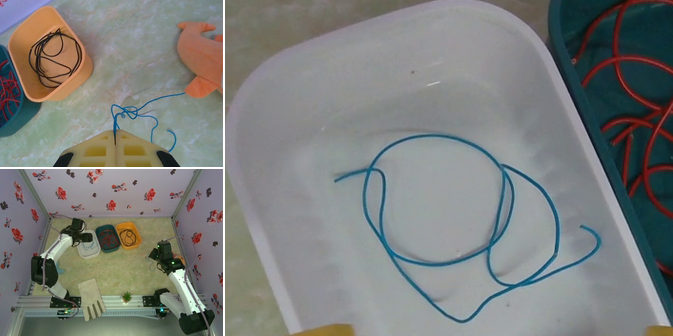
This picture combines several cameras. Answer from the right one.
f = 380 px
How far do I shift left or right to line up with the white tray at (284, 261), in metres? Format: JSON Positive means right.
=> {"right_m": -0.098}
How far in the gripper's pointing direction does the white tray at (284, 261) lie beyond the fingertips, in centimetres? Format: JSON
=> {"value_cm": 6.5}
